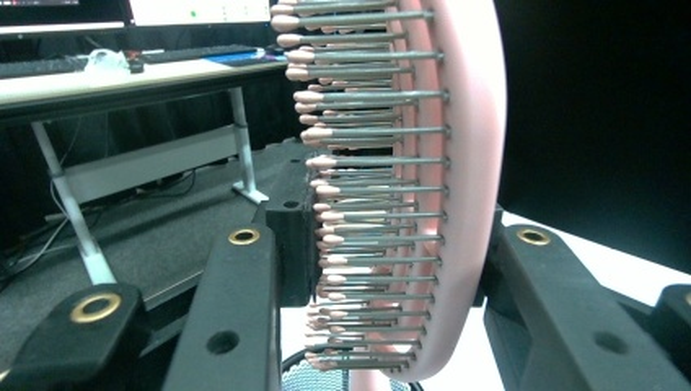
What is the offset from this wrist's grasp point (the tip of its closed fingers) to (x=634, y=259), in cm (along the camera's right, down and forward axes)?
(33.3, 7.4, 30.3)

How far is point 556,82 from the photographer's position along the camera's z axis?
2.834 ft

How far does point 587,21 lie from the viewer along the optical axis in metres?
0.773

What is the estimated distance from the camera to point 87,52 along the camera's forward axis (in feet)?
4.029

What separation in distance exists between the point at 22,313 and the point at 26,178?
56.1 cm

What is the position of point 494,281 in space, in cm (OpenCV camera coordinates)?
(3.4, 1.9, 7.9)

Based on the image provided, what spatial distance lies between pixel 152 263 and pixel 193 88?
79.6 cm

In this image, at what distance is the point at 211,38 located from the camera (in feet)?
5.067

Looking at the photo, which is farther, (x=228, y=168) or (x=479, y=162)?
(x=228, y=168)

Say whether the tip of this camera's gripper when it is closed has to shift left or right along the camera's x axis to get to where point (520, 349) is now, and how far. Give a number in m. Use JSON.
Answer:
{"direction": "right", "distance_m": 0.025}

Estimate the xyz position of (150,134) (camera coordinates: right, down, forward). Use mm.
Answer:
(-973, -308, 1759)

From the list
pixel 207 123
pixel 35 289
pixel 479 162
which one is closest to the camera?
pixel 479 162

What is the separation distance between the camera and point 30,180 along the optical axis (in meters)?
1.446

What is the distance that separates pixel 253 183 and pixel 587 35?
1486 millimetres

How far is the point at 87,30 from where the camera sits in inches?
46.87

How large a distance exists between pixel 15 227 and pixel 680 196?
2.204 meters

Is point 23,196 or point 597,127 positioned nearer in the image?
point 597,127

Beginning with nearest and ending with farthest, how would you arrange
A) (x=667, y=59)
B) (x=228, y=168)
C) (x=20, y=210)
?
(x=667, y=59) → (x=20, y=210) → (x=228, y=168)

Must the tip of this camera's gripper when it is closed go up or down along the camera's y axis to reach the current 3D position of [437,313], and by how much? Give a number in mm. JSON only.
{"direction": "down", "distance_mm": 25}

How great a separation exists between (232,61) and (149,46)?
38.8 cm

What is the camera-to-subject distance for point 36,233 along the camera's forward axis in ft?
5.044

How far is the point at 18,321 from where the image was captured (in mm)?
1177

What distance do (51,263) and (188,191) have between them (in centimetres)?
67.6

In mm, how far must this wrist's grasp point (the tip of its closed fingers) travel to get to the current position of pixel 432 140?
44

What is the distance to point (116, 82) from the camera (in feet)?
3.044

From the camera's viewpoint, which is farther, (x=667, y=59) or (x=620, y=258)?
(x=667, y=59)

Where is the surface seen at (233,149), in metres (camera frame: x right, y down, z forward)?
(-0.557, -0.234, 1.765)
